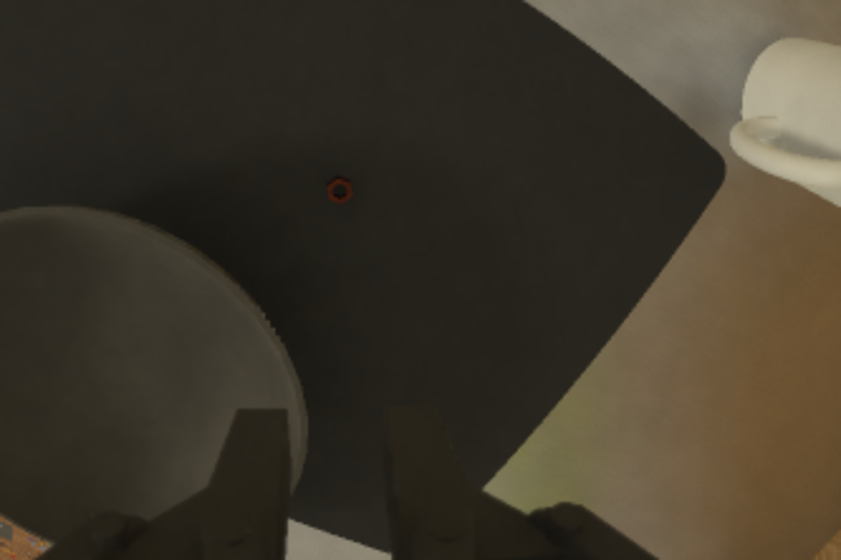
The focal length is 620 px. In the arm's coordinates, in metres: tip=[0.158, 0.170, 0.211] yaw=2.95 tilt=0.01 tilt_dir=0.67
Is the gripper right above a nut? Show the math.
Nut: pixel (339, 198)
Going straight down, the gripper lands at: (334, 164)
Gap right in the picture: about 0.001 m
Gap up in the picture: about -0.013 m
Picture right, in the arm's axes = (cos(yaw), sin(yaw)) = (cos(2.95), sin(2.95)) = (-0.982, 0.190)
Picture up, in the arm's axes = (-sin(yaw), cos(yaw)) = (-0.190, -0.982)
Move = gap right * picture right + gap up * picture up = 0.001 * (-0.982, 0.190) + (-0.013) * (-0.190, -0.982) = (0.001, 0.013) m
Target = tip + move = (0.158, 0.170) + (0.001, 0.013) = (0.159, 0.183) m
Distance to move = sqrt(0.001^2 + 0.013^2) = 0.013 m
Lined up (within 0.02 m)? 0.013 < 0.02, so yes
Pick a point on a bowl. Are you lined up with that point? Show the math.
Bowl: pixel (84, 364)
Going straight down, the gripper lands at: (334, 164)
Gap right in the picture: about -0.126 m
Gap up in the picture: about -0.095 m
Picture right, in the arm's axes = (cos(yaw), sin(yaw)) = (cos(2.95), sin(2.95)) = (-0.982, 0.190)
Picture up, in the arm's axes = (-sin(yaw), cos(yaw)) = (-0.190, -0.982)
Move = gap right * picture right + gap up * picture up = -0.126 * (-0.982, 0.190) + (-0.095) * (-0.190, -0.982) = (0.142, 0.069) m
Target = tip + move = (0.158, 0.170) + (0.142, 0.069) = (0.300, 0.239) m
Distance to move = sqrt(0.142^2 + 0.069^2) = 0.158 m
Lined up (within 0.02 m)? 0.158 >= 0.02, so no
